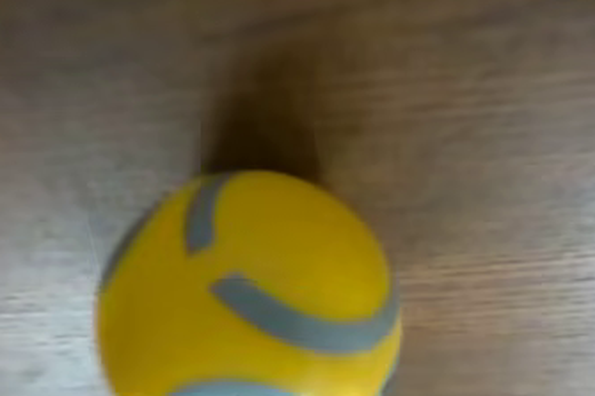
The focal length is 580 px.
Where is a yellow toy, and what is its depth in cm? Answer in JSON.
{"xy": [249, 311], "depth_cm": 8.9}
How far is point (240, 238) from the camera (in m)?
0.093
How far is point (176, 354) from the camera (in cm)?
9.0
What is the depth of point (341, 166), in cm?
12.9
